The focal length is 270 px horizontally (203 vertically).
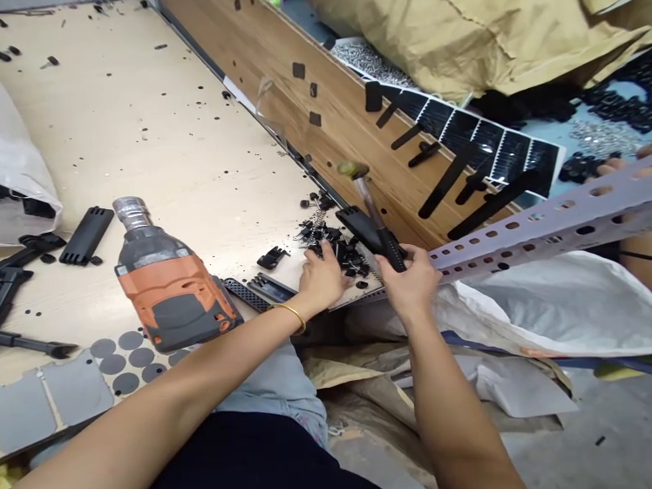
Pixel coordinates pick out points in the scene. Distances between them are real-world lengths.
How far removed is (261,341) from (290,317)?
1.91 inches

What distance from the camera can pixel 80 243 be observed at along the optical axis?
1.163 ft

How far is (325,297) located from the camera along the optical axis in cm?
34.2

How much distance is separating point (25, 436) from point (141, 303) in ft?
1.229

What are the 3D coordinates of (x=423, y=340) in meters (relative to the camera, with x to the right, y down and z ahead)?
(0.110, 0.148, 0.331)

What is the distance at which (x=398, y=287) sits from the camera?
0.355 meters

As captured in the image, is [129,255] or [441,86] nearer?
[129,255]

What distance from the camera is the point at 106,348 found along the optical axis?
321 millimetres

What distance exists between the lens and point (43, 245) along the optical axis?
1.117 feet

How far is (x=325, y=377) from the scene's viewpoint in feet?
1.630

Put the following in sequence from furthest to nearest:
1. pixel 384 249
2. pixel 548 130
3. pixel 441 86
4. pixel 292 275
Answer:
pixel 548 130 > pixel 441 86 > pixel 292 275 > pixel 384 249

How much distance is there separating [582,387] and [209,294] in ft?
5.612

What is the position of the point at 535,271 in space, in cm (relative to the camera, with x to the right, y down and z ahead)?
(43.1, 8.0, 66.9)

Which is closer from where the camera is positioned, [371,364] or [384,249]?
[384,249]

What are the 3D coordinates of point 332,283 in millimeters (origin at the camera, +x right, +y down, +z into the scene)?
(7, 70, 366)

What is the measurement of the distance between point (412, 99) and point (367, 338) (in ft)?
2.662

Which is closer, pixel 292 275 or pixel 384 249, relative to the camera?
pixel 384 249

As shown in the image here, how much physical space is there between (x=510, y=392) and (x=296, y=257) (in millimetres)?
630

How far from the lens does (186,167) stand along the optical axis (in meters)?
0.490

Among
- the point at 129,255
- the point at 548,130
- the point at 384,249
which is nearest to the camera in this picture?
the point at 129,255

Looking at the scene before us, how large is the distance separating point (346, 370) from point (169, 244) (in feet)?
1.548

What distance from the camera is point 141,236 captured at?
189 mm

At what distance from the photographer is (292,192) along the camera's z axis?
0.519 m
